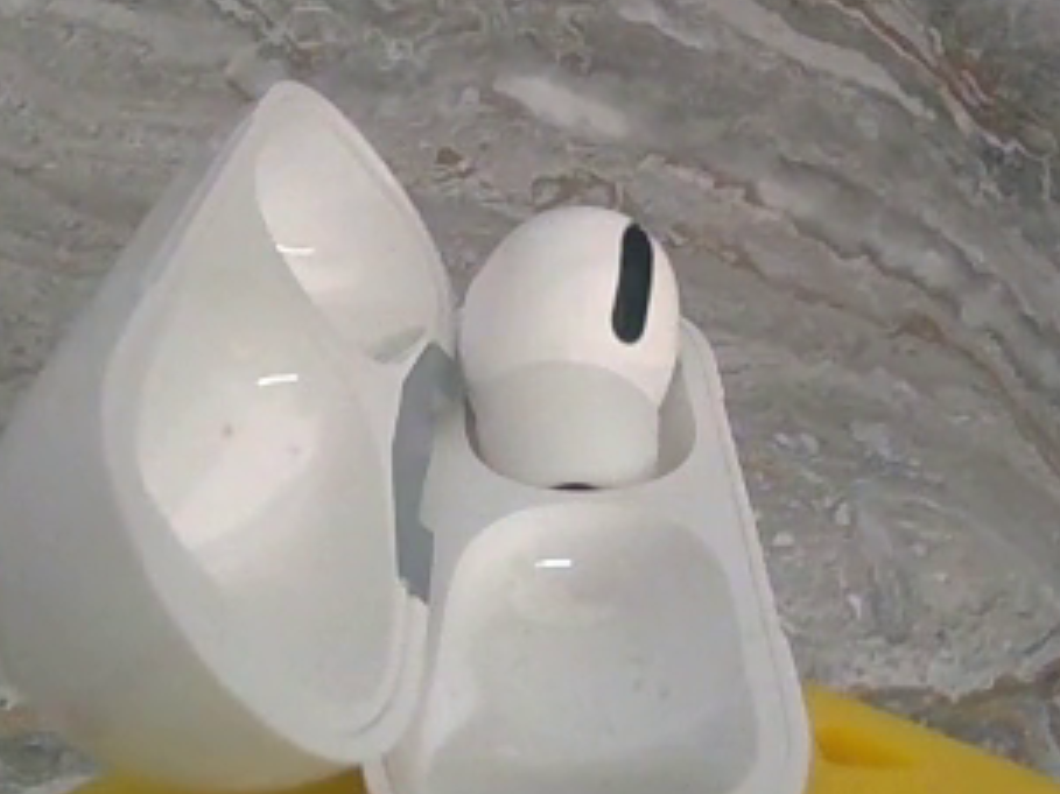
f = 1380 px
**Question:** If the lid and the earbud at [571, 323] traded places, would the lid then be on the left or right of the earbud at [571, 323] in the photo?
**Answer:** right

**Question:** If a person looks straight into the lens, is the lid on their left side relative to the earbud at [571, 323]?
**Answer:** no

